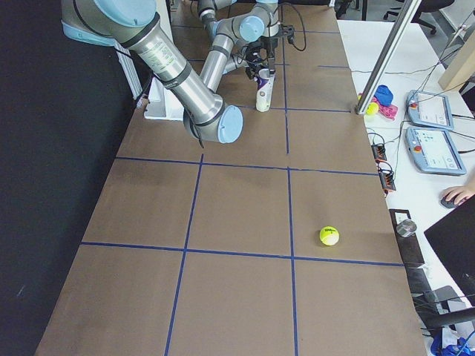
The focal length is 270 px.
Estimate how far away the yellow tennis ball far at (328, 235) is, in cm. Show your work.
True size ≈ 6.9 cm
Opposite edges: (319, 235), (338, 235)
Apparent size = 338 − 319 = 19 px
Distance from the camera = focal length × true size ÷ apparent size = 270 × 6.9 ÷ 19 = 98.1 cm
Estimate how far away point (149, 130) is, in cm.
136.8
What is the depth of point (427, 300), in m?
1.003
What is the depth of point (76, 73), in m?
1.052
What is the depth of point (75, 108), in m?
1.065
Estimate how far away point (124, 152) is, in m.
1.286
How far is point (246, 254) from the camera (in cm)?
100.9
